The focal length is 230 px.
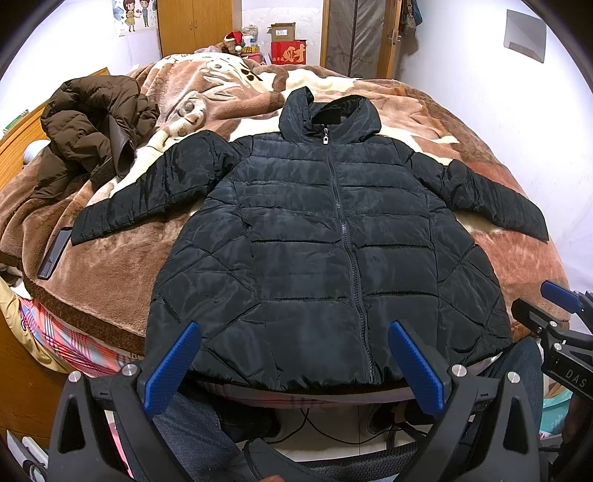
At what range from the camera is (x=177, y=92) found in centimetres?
58.8

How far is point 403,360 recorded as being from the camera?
0.092 meters

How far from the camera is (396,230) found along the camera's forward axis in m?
0.332

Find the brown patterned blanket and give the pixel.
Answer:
[519,256]

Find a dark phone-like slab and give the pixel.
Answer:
(56, 252)

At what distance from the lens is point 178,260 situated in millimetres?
278

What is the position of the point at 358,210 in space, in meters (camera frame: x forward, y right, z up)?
(0.368, 0.110, 0.074)

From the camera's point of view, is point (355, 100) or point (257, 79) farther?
point (257, 79)

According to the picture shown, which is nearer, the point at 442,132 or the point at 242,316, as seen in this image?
the point at 242,316

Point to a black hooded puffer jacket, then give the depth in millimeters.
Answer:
(326, 245), 311 millimeters

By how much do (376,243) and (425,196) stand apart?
0.646 ft

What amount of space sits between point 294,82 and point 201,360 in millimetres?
1125

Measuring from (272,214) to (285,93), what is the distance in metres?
0.631

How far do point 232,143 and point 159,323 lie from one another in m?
0.423

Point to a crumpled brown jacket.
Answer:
(89,137)

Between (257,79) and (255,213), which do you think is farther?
(257,79)

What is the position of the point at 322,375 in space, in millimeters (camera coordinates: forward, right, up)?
(199, 29, -118)

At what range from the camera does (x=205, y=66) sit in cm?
57.1

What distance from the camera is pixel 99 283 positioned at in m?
0.279

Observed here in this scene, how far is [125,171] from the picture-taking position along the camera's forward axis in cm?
46.2

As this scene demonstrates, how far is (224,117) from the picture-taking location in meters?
0.656
